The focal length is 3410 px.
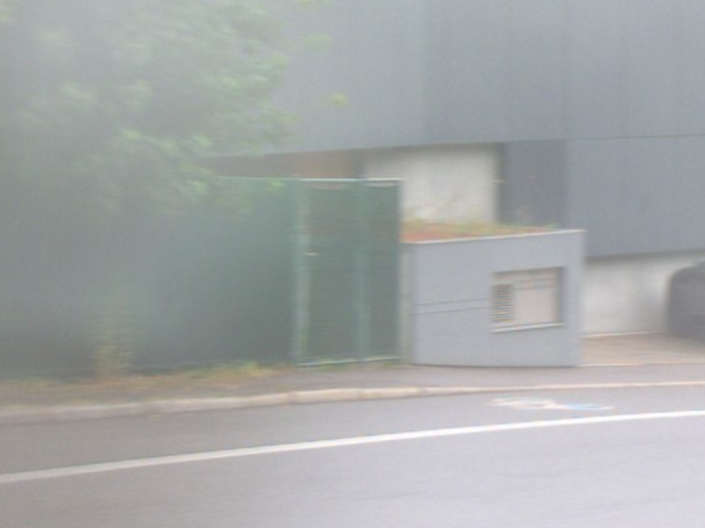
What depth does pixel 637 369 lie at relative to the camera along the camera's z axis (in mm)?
34927

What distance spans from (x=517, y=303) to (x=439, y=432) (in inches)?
325

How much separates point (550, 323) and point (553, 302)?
0.82 feet

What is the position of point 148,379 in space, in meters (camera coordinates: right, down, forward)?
(-1.71, 0.96, 28.58)

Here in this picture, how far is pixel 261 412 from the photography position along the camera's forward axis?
2698 centimetres

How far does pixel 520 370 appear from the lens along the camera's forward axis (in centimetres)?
3287

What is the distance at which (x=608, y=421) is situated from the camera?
92.6 ft

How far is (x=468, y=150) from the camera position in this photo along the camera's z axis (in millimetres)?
39755

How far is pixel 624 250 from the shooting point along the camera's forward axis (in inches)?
1641

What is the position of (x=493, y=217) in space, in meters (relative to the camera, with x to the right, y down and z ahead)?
(1.65, -0.54, 40.11)

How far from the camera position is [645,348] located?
39.6 m

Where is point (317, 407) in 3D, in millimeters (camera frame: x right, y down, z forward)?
(-294, 1167, 27951)

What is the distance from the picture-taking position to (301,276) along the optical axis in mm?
31068

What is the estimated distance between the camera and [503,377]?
3193 centimetres
